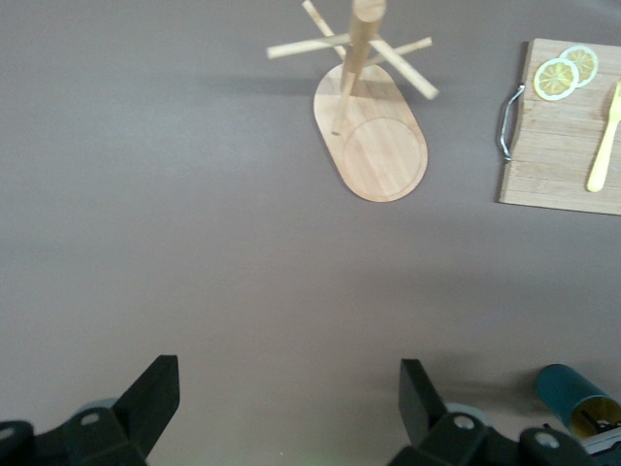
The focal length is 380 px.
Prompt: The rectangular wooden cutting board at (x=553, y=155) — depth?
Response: 56.4 centimeters

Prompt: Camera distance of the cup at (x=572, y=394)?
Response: 56.3 centimeters

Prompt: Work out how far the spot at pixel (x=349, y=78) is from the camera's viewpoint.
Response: 43.3 centimeters

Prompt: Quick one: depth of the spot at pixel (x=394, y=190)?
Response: 58.5 centimeters

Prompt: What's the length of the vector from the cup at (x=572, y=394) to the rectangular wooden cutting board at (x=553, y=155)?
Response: 36.2 centimeters

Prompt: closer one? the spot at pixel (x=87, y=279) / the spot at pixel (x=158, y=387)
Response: the spot at pixel (x=158, y=387)

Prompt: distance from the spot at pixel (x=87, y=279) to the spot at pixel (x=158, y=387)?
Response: 59.4 centimeters

